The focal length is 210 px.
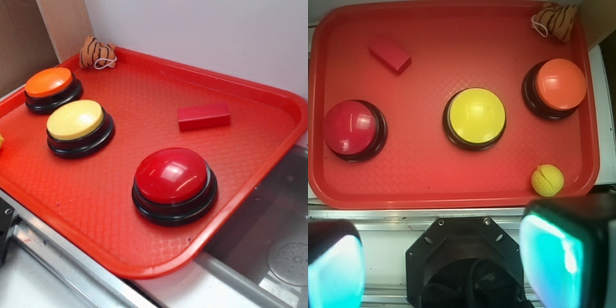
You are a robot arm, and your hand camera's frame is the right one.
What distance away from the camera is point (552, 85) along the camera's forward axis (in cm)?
28.3

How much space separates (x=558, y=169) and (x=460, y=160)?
0.438 feet

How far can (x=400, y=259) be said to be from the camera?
10.96 inches

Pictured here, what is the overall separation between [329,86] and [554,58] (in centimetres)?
32.2

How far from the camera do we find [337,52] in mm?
294

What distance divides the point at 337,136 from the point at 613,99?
1.320 ft

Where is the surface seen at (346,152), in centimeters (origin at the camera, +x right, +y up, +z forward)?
(-14.8, 0.2, 25.9)

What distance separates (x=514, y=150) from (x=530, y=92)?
0.269ft

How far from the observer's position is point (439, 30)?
31.1cm

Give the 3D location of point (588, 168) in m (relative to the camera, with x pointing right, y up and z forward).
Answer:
(0.181, -0.020, 0.306)

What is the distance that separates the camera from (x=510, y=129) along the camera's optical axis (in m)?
0.307

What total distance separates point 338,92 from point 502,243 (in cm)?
31.0

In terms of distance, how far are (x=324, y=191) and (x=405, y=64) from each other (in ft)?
0.686

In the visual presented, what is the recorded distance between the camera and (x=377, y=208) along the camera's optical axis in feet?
0.905

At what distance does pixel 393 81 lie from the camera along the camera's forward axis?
297mm

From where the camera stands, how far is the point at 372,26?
0.303 meters

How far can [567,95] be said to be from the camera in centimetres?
28.5

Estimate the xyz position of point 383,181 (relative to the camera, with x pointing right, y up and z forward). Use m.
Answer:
(-0.108, -0.039, 0.284)
